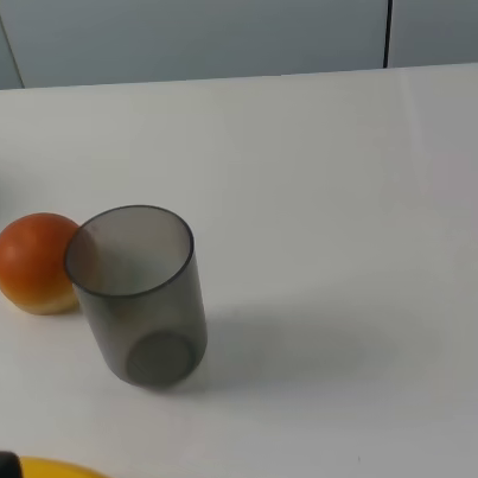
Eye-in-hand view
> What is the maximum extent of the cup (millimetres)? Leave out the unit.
111
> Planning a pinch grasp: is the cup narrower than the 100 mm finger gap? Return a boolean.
true
